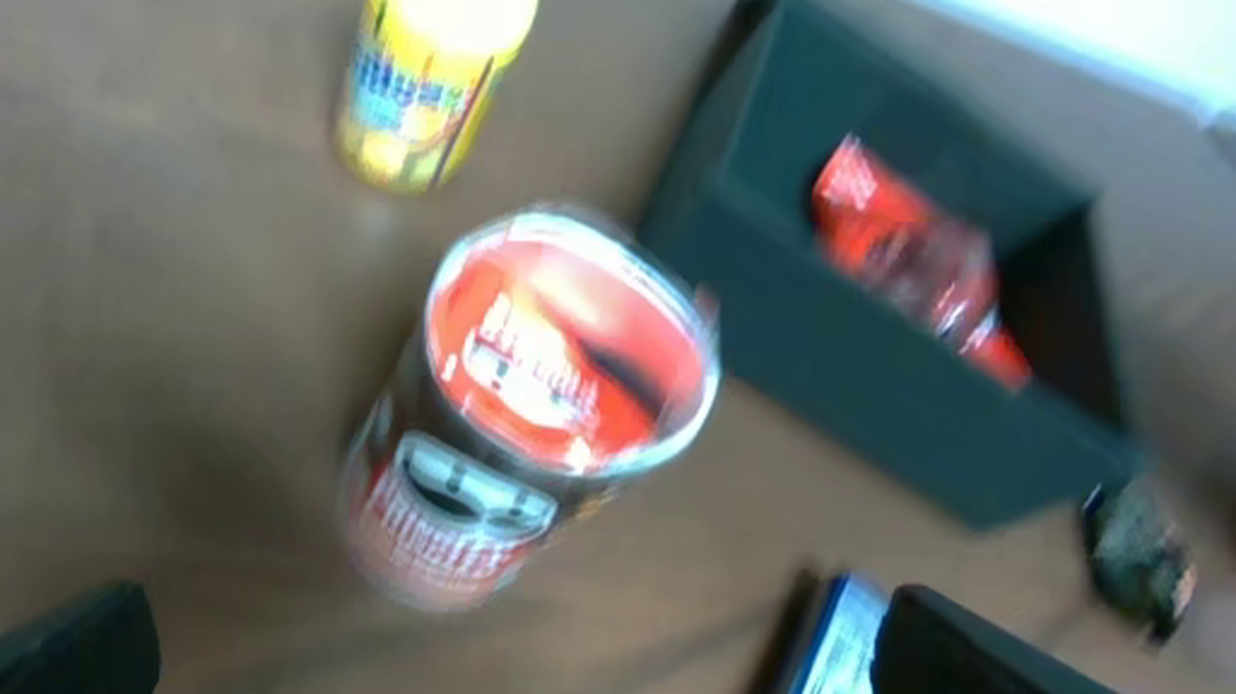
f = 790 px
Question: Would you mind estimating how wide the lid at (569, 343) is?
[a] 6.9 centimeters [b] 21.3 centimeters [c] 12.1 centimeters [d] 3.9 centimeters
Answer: a

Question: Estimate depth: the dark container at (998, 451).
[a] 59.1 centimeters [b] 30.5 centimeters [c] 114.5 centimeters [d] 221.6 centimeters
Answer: b

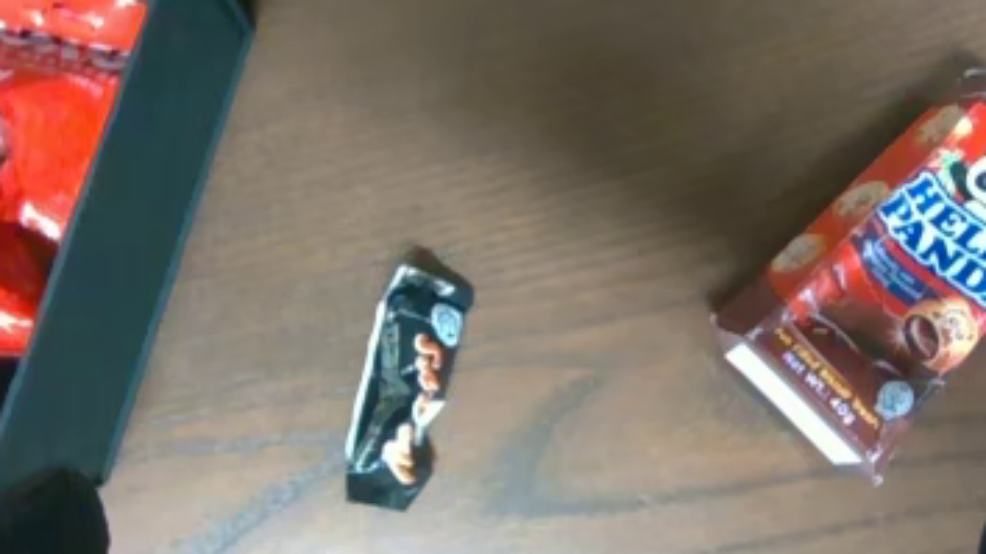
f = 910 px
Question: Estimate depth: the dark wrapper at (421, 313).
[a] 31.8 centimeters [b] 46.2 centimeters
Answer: a

